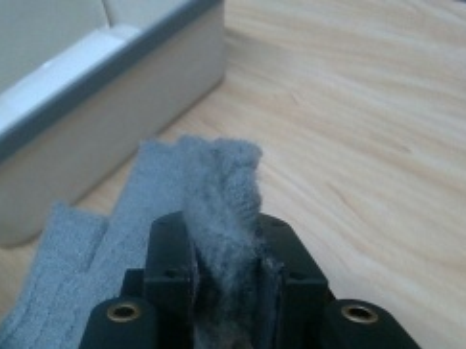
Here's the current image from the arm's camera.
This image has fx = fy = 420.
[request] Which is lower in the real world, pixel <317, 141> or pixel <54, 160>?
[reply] Pixel <317, 141>.
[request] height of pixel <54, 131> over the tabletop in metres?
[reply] 0.069 meters.
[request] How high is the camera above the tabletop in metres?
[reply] 0.227 meters.
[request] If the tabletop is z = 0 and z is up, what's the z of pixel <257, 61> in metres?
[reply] 0.000 meters.
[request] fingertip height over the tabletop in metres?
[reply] 0.131 meters.
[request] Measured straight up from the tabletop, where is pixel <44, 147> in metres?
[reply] 0.063 meters.
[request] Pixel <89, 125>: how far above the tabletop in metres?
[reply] 0.056 meters.
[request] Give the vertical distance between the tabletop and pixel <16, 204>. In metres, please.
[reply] 0.039 meters.
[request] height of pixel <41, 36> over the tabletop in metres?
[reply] 0.028 meters.
